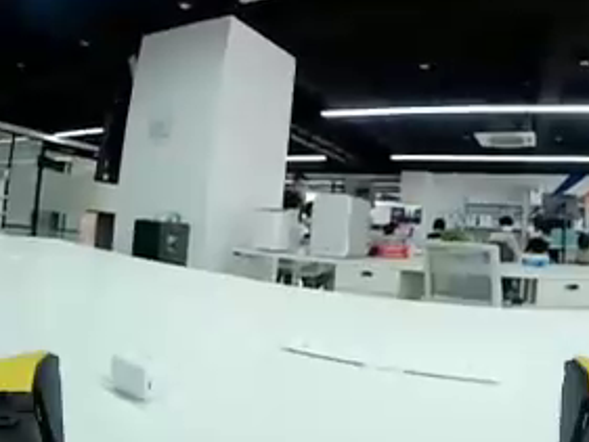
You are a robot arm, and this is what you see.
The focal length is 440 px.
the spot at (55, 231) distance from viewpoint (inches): 211.4
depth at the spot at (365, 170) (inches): 218.5
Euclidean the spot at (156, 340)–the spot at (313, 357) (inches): 8.6
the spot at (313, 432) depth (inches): 14.0
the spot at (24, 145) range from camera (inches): 209.5
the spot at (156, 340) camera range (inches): 23.1
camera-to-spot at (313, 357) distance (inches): 23.3
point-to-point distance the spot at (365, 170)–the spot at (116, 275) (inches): 184.3
